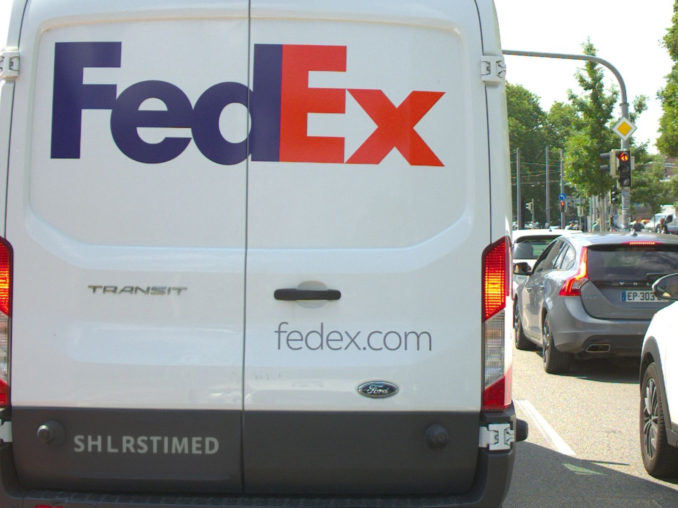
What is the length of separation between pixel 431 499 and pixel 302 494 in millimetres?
457

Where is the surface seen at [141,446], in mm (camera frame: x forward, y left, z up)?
(5219, 709, -687)

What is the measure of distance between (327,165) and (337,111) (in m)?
0.20

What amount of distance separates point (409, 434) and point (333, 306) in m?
0.52

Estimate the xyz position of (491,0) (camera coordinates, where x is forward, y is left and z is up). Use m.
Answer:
(5.33, -0.56, 0.93)

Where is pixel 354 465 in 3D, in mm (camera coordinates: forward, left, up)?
(5070, -56, -735)

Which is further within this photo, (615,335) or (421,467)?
(615,335)

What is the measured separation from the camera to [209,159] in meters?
5.20

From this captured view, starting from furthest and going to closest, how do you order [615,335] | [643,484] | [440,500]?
[615,335] > [643,484] > [440,500]

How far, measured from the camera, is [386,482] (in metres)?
5.15

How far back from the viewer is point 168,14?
522 cm

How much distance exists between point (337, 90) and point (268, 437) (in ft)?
4.10

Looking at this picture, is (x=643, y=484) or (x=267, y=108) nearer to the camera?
(x=267, y=108)

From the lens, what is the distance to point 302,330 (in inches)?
203

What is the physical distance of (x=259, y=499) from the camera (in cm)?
512

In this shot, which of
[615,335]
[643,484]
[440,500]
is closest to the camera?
[440,500]

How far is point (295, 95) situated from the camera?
17.2 ft

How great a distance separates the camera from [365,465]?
5058 millimetres

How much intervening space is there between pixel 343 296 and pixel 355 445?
53cm

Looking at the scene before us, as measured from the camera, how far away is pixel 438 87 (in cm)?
527

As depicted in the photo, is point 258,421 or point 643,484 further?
point 643,484

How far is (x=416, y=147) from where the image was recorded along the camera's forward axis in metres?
5.25

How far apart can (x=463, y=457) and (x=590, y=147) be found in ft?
120
